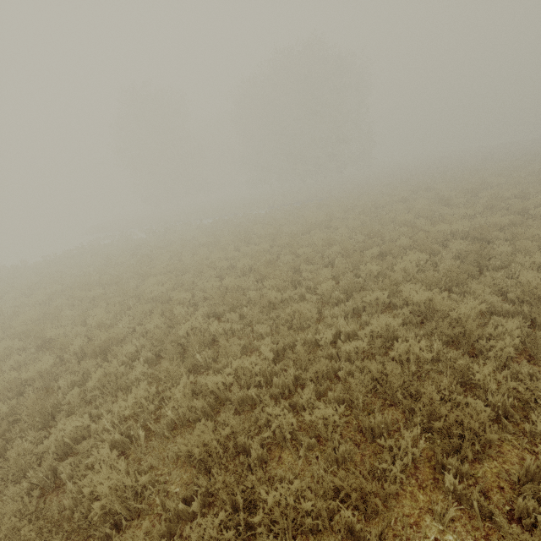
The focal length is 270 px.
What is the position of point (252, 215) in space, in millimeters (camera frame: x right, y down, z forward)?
(-1553, -4730, 23109)

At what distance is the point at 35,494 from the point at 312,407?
370cm

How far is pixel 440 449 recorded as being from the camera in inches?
135

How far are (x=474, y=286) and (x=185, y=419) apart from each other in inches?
256

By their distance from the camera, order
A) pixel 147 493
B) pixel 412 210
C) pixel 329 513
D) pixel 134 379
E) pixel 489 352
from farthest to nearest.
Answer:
1. pixel 412 210
2. pixel 134 379
3. pixel 489 352
4. pixel 147 493
5. pixel 329 513

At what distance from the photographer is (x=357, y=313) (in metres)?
6.68

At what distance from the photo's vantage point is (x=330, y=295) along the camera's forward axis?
24.5ft

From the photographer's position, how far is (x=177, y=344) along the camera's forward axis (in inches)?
258

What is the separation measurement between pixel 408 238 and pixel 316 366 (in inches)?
289

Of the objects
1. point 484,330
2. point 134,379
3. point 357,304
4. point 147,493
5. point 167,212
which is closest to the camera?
point 147,493

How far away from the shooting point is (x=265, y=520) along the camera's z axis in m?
2.74

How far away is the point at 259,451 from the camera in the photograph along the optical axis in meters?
3.57

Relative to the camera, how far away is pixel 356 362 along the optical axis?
4559 mm

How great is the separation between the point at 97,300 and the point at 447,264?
11753 millimetres

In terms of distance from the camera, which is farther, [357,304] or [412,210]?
[412,210]

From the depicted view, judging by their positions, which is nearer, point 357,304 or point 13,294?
point 357,304

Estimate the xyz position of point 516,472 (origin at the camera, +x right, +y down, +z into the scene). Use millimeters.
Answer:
(2677, 2207, 2949)

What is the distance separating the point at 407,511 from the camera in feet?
9.55

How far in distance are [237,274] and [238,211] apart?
63.4 ft

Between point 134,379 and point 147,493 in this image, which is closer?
point 147,493

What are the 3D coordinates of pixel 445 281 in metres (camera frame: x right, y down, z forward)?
(4.19, 0.27, 6.50)
